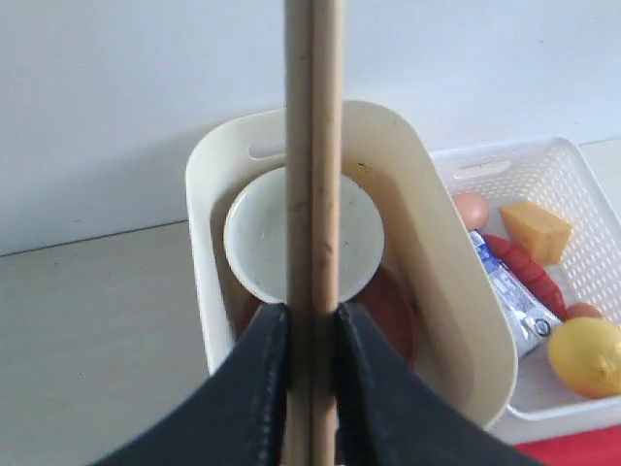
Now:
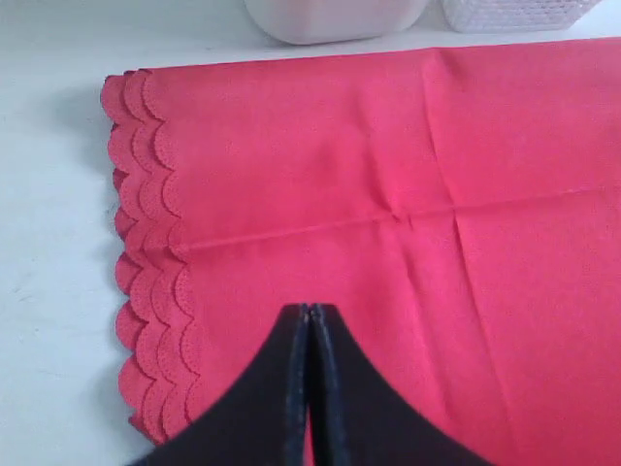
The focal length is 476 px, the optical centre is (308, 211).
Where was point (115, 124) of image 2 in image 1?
out of view
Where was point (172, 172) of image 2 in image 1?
out of view
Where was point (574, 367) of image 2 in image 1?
out of view
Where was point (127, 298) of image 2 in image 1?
out of view
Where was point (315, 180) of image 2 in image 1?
out of view
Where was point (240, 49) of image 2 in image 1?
out of view
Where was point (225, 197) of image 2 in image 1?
out of view
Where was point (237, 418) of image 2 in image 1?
on the gripper
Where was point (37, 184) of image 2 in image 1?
out of view
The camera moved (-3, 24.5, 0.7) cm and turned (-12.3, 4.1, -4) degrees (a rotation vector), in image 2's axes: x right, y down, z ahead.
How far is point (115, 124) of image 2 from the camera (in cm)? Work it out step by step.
In image 1: out of view, so can't triangulate
Depth by eye ~ 35.2 cm
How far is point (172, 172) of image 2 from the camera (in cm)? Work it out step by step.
In image 1: out of view, so can't triangulate
Depth by eye ~ 35.2 cm
